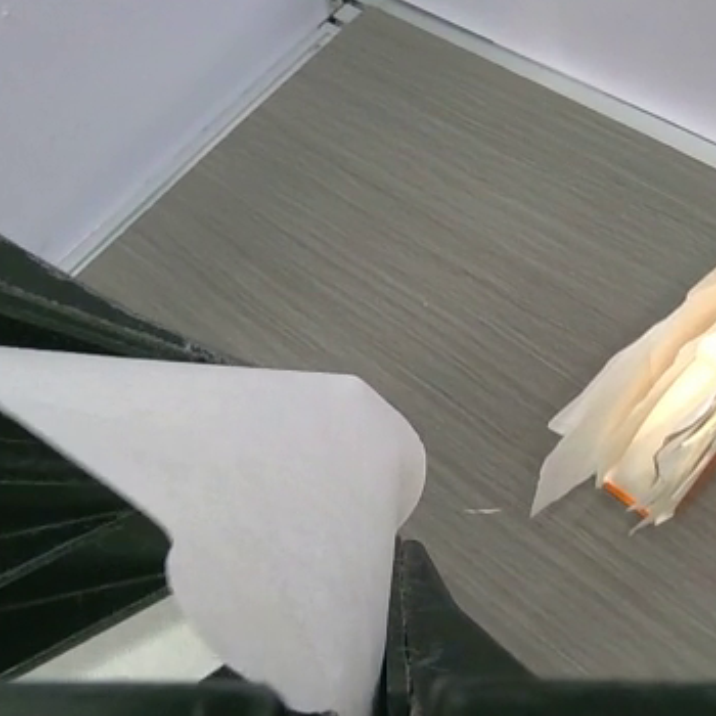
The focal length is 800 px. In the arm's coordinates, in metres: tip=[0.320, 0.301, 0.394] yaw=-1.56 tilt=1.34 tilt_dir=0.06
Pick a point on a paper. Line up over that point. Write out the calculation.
Paper: at (647, 428)
Where the gripper would land: (382, 556)
Error right in the image ≈ 0.091 m
Error up in the image ≈ 0.178 m
Image right, in the arm's axes = (cos(yaw), sin(yaw)) = (cos(-1.56), sin(-1.56)) = (0.011, -1.000)
Image up, in the arm's axes = (-sin(yaw), cos(yaw)) = (1.000, 0.011)
Move = error right × image right + error up × image up = 0.091 × (0.011, -1.000) + 0.178 × (1.000, 0.011) = (0.179, -0.089) m
Goal = tip + move = (0.320, 0.301) + (0.179, -0.089) = (0.499, 0.212) m
Distance to move = √(0.179² + (-0.089)²) = 0.200 m
Lined up to begin with (within 0.02 m)? 0.200 ≥ 0.02, so no
